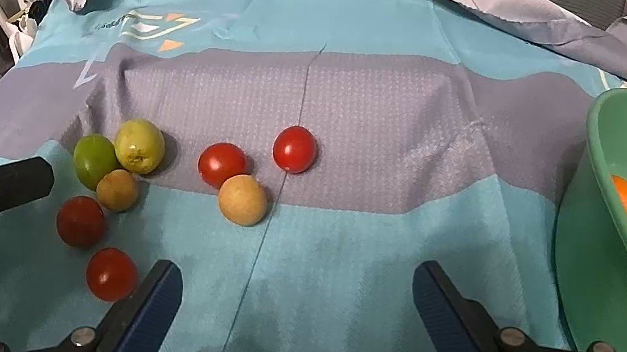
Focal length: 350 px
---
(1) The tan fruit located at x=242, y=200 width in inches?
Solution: roughly 1.1 inches
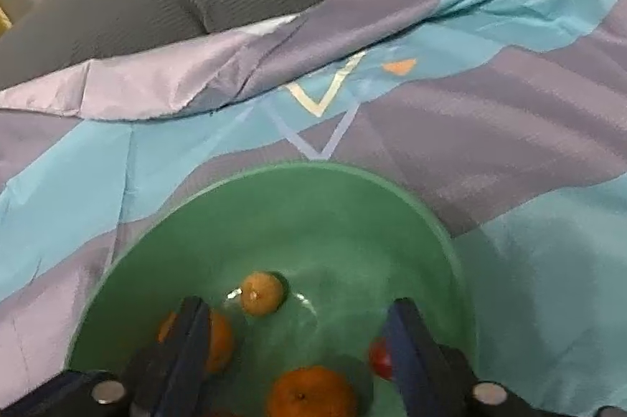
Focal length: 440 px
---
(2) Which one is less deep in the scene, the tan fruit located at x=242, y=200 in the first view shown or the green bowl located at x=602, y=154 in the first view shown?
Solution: the green bowl
